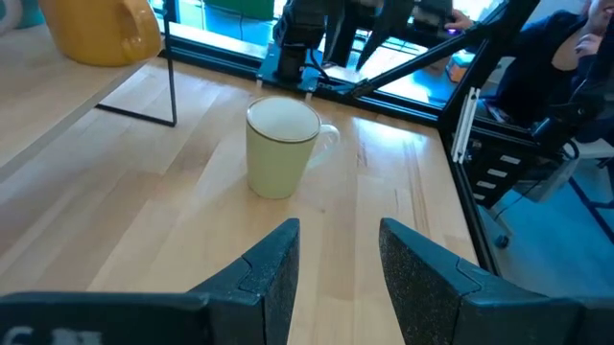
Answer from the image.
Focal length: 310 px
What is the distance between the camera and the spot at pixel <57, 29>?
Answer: 31.2 cm
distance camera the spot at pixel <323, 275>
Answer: 39.0 cm
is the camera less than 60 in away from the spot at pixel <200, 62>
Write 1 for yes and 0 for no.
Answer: 1
